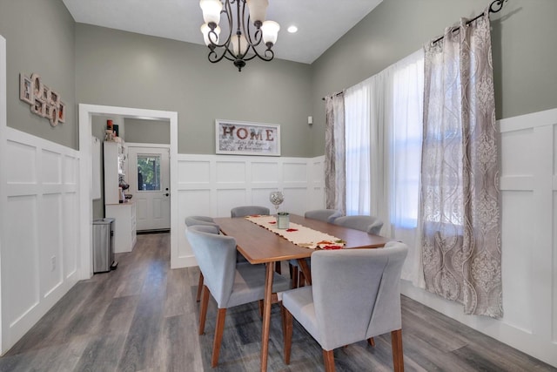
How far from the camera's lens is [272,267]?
147 cm

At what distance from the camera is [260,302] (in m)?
1.93

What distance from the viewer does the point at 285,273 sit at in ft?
10.3

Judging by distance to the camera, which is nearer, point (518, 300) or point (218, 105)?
point (518, 300)

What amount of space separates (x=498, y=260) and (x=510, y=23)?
163cm

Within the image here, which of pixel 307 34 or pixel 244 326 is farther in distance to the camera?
pixel 307 34

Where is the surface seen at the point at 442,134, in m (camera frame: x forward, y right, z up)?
(2.01, 1.32, 0.41)

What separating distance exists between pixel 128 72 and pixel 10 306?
2.73m

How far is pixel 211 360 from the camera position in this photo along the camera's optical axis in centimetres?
160

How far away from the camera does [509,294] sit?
173cm

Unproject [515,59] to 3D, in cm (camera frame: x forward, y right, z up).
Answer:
(169, 160, 85)

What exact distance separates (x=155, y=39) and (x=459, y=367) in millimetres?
4489

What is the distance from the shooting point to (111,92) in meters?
3.15

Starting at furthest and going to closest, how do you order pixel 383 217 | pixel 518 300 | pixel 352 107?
1. pixel 352 107
2. pixel 383 217
3. pixel 518 300

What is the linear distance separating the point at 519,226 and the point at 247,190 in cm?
295

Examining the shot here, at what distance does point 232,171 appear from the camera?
12.2 feet

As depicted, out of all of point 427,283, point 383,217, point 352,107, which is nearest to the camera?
point 427,283

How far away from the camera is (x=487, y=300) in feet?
5.82

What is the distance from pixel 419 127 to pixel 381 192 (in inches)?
30.3

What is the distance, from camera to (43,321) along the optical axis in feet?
6.75

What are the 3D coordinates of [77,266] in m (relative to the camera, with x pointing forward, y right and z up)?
(2.89, -2.32, -0.92)

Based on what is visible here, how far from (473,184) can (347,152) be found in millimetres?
1607

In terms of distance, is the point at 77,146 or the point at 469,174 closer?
the point at 469,174
